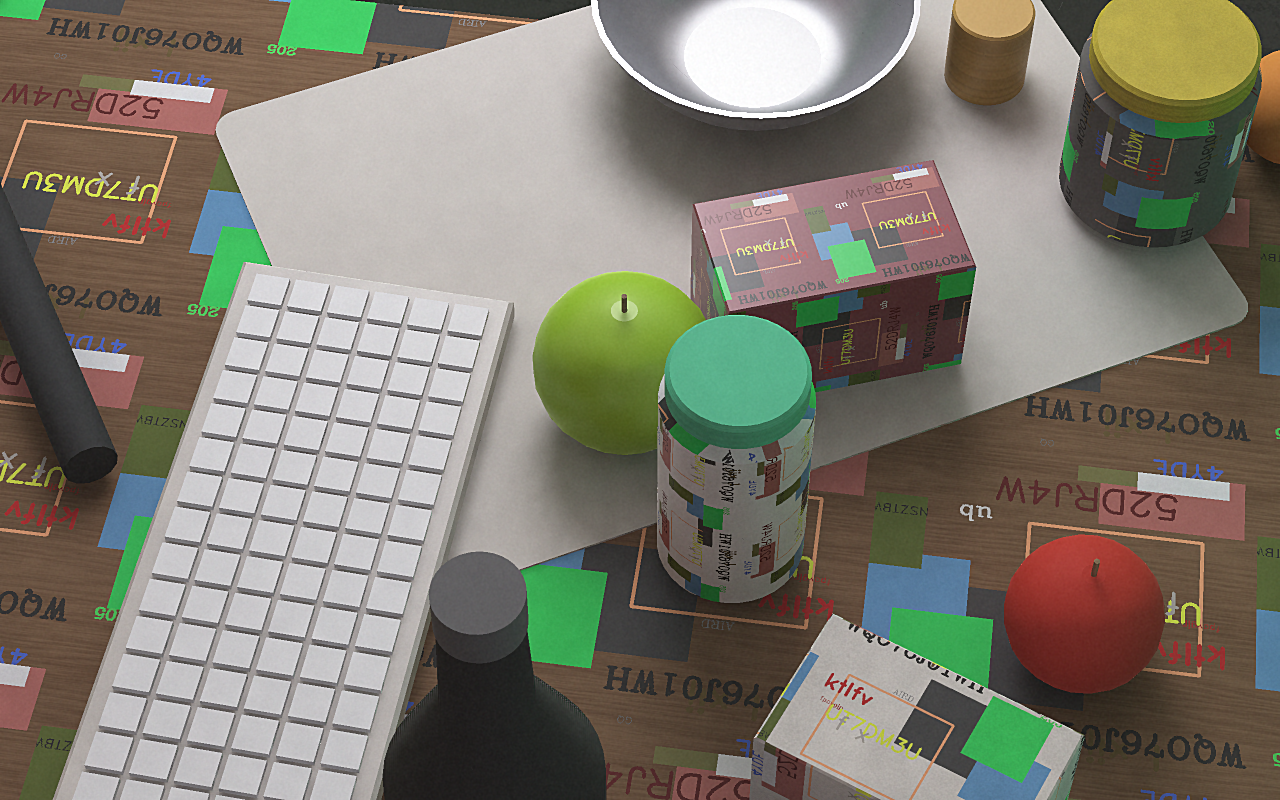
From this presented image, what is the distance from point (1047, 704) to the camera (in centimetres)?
115.3

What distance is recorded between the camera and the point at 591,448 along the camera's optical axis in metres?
1.230

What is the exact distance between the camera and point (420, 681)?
45.67 inches

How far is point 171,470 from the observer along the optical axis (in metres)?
1.207

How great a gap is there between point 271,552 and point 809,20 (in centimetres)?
41.1

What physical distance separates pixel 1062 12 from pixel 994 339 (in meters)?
1.367

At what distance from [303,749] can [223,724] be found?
36 millimetres

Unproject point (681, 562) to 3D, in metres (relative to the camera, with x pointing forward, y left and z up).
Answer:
(1.164, -0.018, -0.070)

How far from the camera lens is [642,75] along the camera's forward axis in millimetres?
1334

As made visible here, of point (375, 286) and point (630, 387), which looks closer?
point (630, 387)

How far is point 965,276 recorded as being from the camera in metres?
1.203

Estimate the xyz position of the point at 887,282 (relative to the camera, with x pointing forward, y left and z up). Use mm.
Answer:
(1194, -109, 52)

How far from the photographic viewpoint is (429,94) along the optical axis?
135.7 cm

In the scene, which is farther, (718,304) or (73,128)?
(73,128)

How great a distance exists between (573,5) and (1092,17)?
0.490 metres

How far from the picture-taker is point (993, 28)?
1.317 metres

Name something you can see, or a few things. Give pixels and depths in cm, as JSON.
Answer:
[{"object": "jar", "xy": [1160, 119], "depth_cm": 122.5}, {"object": "box", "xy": [843, 270], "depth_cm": 119.7}]
